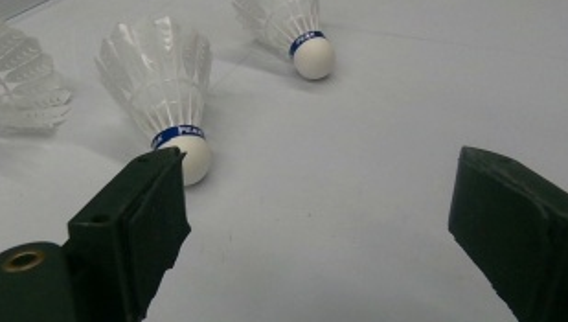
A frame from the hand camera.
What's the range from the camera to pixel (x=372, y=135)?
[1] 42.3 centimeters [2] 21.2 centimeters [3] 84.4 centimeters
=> 2
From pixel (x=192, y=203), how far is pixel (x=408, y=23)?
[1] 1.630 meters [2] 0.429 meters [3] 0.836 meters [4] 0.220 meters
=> 4
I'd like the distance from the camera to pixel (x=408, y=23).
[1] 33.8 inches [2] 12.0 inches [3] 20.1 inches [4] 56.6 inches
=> 2
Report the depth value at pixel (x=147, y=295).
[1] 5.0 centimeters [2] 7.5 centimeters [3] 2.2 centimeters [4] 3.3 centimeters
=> 2
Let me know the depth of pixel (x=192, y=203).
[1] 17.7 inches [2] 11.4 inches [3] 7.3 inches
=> 3
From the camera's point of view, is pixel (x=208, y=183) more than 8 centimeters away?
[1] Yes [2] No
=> 1
